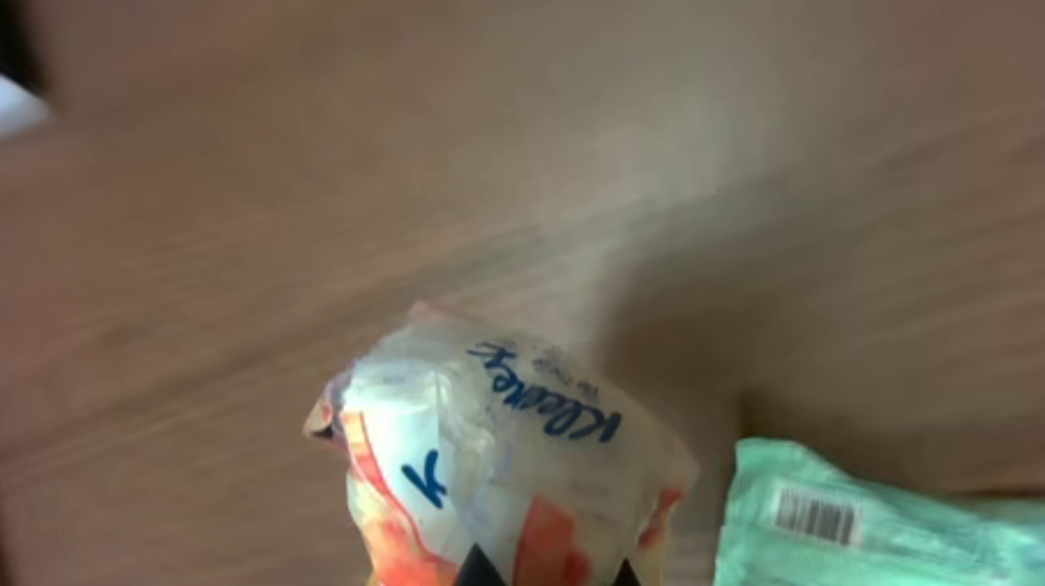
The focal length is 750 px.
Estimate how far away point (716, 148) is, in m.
0.268
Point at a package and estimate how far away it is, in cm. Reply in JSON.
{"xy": [513, 460], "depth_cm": 8.8}
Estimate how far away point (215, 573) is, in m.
0.313
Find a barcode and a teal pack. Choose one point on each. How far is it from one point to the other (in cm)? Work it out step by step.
Barcode: at (815, 517), depth: about 25.0 cm
Teal pack: at (882, 582), depth: about 24.4 cm
Gap in the image plane: about 2.8 cm
Depth gap = 25.0 - 24.4 = 0.6 cm
Distance = sqrt(gap in the image plane^2 + depth gap^2) = sqrt(2.8^2 + 0.6^2) = 2.9 cm
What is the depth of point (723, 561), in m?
0.267
